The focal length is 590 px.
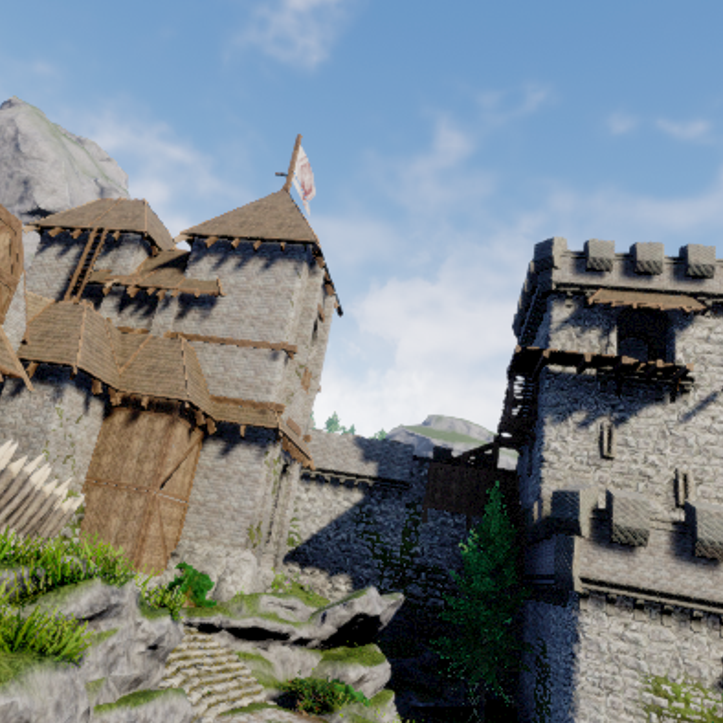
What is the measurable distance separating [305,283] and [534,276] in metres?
16.3

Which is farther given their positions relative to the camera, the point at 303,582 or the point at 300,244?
the point at 303,582

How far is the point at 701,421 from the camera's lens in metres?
31.7

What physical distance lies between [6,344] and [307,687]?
14757 millimetres

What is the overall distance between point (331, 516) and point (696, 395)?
22.6 m

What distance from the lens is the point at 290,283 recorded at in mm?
27387

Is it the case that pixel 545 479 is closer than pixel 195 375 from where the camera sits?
No

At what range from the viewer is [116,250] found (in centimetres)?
2924

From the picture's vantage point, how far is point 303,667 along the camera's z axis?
23.9 m

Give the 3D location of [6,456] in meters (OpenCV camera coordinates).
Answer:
(-6.54, 1.72, 10.26)

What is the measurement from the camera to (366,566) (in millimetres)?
38394

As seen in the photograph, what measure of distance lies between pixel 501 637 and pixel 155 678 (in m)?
22.1

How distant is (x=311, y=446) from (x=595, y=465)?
60.0 feet

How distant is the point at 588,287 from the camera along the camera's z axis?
34.5 metres

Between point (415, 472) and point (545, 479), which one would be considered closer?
point (545, 479)

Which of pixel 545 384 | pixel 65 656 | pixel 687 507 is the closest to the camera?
pixel 65 656

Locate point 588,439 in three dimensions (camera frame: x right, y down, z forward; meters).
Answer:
(11.75, 4.07, 32.02)

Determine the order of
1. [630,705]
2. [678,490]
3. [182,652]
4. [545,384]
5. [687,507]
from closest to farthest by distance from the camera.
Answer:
[182,652], [630,705], [687,507], [678,490], [545,384]

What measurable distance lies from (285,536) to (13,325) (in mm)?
16123

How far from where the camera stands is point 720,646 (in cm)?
2354

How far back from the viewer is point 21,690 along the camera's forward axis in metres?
7.20

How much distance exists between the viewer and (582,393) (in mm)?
32895

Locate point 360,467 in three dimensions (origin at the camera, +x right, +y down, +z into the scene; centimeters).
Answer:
(-23, 714, 4016)
